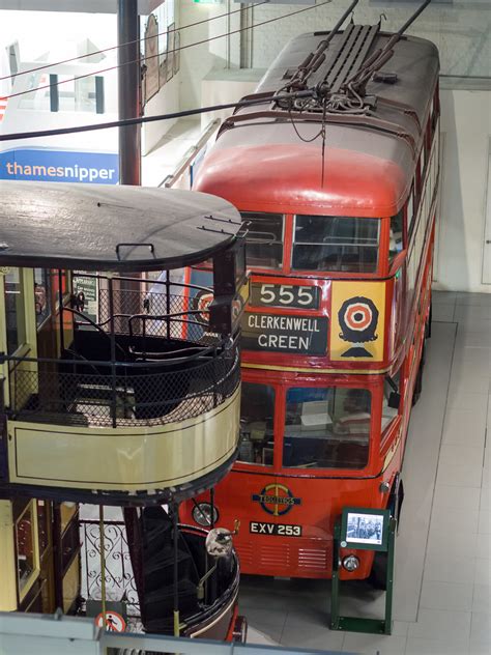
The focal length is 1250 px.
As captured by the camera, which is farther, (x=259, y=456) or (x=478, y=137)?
(x=478, y=137)

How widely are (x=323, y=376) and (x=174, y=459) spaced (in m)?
3.03

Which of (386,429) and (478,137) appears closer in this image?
(386,429)

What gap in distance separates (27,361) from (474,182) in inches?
499

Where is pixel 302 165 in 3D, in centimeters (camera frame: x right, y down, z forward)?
(49, -137, 1056)

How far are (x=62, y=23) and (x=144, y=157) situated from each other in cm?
474

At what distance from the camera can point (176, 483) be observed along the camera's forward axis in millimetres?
7828

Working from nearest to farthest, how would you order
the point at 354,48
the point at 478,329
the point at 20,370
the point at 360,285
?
the point at 20,370
the point at 360,285
the point at 354,48
the point at 478,329

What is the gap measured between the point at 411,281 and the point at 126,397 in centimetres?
509

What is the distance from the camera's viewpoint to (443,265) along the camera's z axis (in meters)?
19.8

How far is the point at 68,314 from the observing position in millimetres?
9211

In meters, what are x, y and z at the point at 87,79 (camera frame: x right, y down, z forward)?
(-2.03, -3.18, 16.00)

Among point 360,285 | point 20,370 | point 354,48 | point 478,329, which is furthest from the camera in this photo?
point 478,329

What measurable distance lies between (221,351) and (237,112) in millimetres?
5048

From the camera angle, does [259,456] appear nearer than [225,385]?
No

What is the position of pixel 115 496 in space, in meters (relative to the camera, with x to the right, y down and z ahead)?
(-0.80, 1.04, 7.66)

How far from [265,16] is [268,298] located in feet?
34.5

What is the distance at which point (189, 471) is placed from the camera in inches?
311

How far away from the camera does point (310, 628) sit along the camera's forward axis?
11023 millimetres

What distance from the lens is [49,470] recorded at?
25.0 ft

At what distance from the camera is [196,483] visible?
7.94 metres

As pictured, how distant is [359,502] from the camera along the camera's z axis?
11000mm

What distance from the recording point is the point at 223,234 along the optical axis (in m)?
7.91
